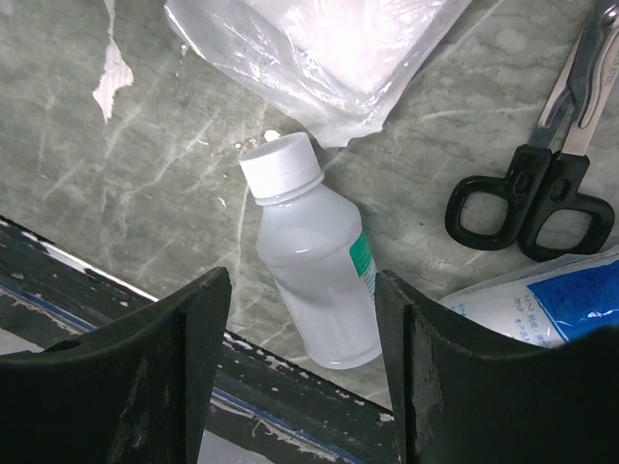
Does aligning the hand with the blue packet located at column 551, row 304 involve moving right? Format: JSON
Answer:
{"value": true}
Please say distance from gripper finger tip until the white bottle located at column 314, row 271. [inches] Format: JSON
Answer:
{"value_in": 0.1}
